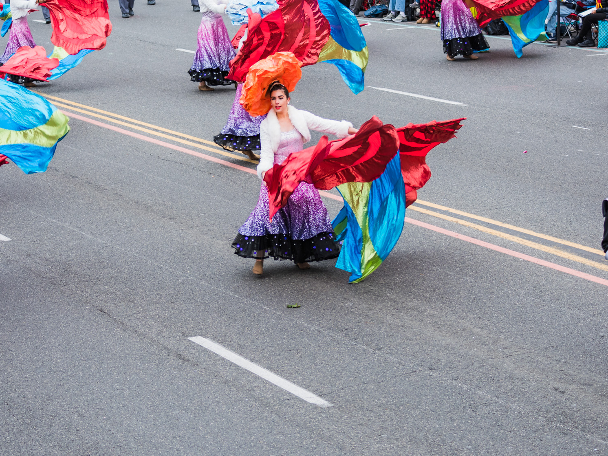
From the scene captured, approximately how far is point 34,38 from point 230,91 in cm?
713

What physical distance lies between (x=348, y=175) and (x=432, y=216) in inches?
91.3

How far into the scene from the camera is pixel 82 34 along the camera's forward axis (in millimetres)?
17362

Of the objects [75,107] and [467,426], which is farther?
[75,107]

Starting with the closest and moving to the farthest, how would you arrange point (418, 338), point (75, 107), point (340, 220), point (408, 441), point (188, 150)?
point (408, 441)
point (418, 338)
point (340, 220)
point (188, 150)
point (75, 107)

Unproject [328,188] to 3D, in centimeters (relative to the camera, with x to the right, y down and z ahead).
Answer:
(20, -33, 963)

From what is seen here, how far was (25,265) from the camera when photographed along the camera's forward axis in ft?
35.8

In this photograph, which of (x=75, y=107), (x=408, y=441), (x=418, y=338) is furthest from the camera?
(x=75, y=107)

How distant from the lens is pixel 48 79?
58.2 ft

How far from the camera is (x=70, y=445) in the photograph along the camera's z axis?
7.33 metres

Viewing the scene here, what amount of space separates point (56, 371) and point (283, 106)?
116 inches

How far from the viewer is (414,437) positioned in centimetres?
724

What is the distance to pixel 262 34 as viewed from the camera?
40.3 ft

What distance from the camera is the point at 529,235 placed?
1087 cm

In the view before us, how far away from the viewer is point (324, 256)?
10160mm

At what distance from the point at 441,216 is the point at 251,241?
2.39 meters

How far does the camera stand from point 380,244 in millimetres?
10086

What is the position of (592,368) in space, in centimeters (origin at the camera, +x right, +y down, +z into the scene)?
(197, 96, 808)

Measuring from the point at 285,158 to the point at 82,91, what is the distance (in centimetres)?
943

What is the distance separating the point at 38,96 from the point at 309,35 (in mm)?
3288

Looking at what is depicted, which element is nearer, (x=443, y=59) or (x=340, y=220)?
(x=340, y=220)

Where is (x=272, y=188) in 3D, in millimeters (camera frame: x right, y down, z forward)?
(-260, -325, 9517)

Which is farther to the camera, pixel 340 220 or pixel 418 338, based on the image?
pixel 340 220
